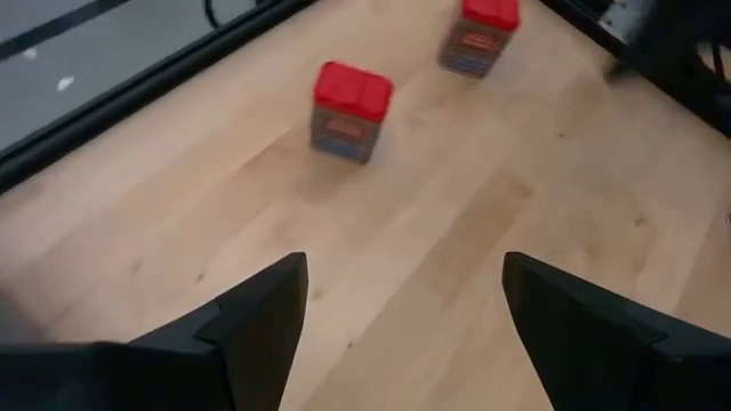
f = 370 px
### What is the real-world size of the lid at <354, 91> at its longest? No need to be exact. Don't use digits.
six centimetres

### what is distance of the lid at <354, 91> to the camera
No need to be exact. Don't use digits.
thirty-one centimetres

